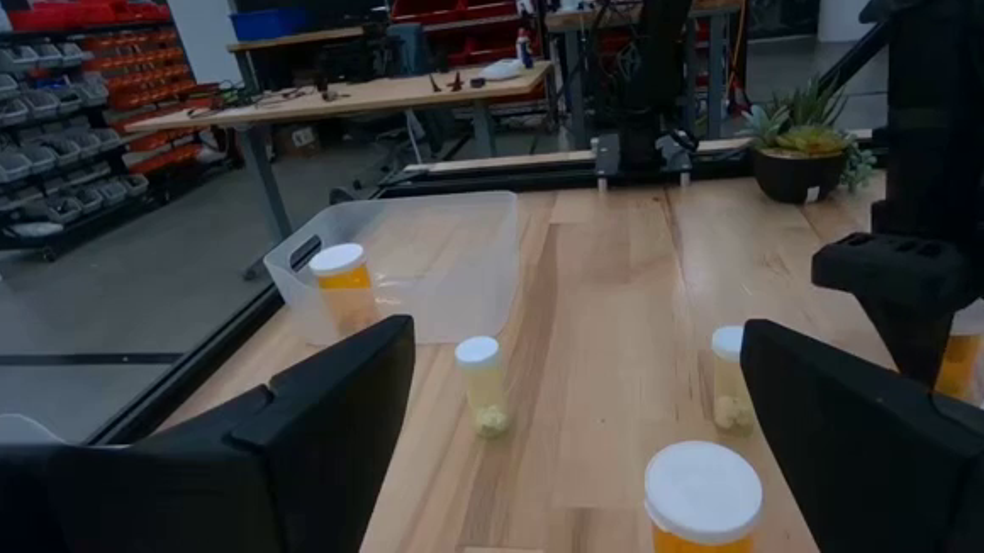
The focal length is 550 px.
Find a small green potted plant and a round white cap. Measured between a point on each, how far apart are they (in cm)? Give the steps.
Small green potted plant: pixel (810, 156), depth ~ 58.0 cm
Round white cap: pixel (338, 258), depth ~ 45.2 cm
Gap across the image ~ 46.5 cm
Depth gap = 58.0 - 45.2 = 12.8 cm
Straight-line distance = sqrt(gap across the image**2 + depth gap**2) = sqrt(46.5**2 + 12.8**2) = 48.2 cm
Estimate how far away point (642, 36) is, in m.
0.61
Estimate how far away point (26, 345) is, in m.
2.50
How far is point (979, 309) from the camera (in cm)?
30.2
